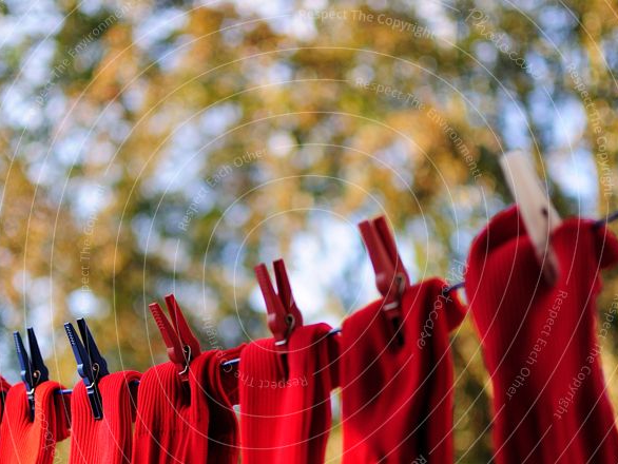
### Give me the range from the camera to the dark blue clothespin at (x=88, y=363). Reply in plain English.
Looking through the camera, the dark blue clothespin at (x=88, y=363) is about 895mm away.

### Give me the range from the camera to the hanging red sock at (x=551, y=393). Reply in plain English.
Looking through the camera, the hanging red sock at (x=551, y=393) is about 726mm away.

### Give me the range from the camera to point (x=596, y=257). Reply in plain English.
Looking through the camera, point (x=596, y=257) is about 743mm away.

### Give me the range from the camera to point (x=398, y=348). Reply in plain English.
Looking through the camera, point (x=398, y=348) is about 784mm away.

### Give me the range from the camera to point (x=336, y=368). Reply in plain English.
Looking through the camera, point (x=336, y=368) is about 805mm away.

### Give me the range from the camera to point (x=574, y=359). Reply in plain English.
Looking through the camera, point (x=574, y=359) is about 727mm away.

